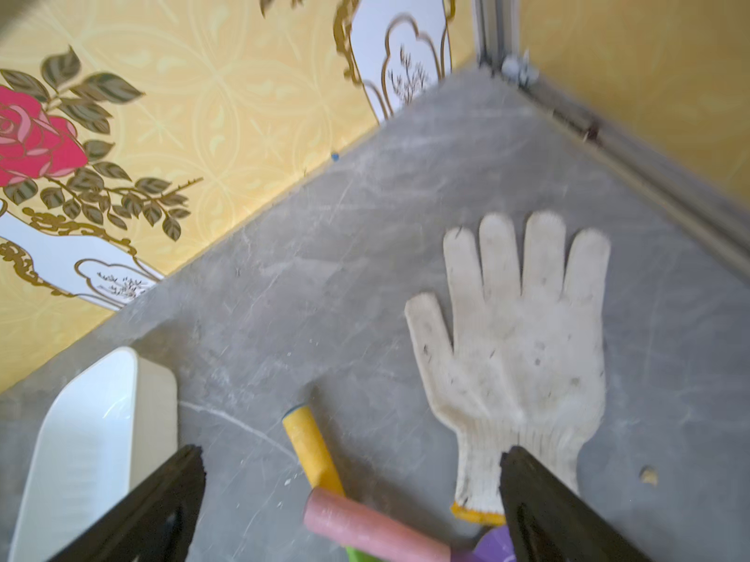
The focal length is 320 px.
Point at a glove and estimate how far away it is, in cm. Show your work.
Pixel: (516, 379)
Endpoints: (499, 524), (509, 219)
Size in pixels = sqrt((509 - 499)**2 + (524 - 219)**2) = 305 px
Physical size ~ 22.6 cm
Distance = focal length * physical size / size in pixels = 320 * 22.6 / 305 = 23.7 cm
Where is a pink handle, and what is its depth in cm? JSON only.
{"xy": [341, 520], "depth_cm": 21.8}
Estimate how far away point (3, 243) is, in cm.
43.6
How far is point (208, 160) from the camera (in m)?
0.443
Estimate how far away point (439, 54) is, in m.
0.442
